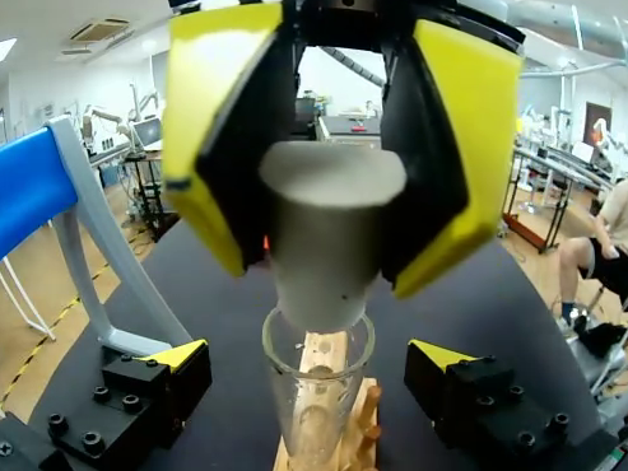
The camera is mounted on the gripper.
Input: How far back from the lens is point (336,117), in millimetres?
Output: 2483 millimetres
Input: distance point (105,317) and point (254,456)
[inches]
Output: 9.4 inches
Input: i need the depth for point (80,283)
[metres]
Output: 0.203 metres
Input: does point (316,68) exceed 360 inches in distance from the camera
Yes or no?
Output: no
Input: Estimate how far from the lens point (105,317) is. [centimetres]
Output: 24.7 centimetres
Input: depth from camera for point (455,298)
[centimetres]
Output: 33.3 centimetres
